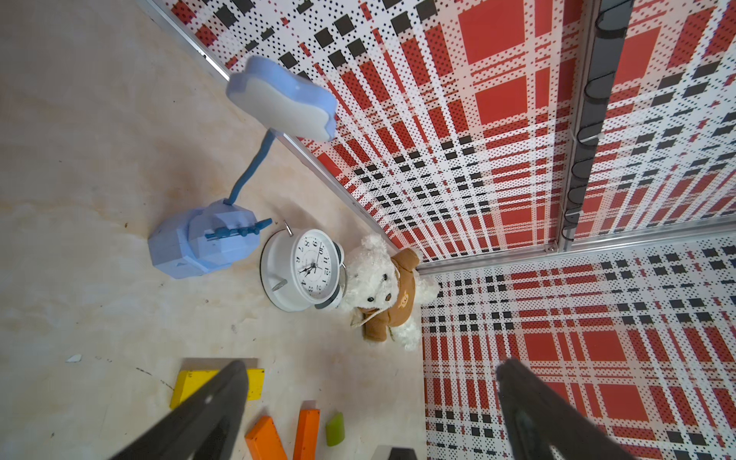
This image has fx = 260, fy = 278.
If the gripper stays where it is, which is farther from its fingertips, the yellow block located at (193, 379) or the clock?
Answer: the clock
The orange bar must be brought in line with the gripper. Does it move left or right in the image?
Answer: right
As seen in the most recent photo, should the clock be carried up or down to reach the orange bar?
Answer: down
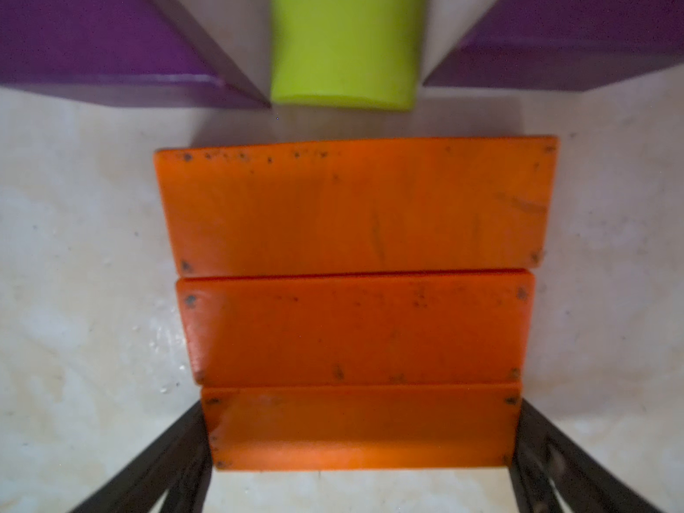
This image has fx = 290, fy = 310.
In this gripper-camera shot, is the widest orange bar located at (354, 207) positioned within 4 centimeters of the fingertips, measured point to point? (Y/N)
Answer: N
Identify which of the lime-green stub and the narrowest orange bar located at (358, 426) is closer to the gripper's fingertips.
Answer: the narrowest orange bar
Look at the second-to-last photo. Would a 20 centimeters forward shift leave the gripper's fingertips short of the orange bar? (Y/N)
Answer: N
